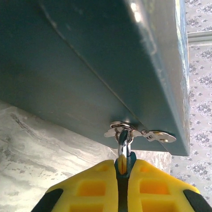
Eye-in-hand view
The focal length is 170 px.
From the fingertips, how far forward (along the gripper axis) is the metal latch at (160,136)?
0.9 centimetres

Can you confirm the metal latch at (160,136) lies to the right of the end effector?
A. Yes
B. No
A

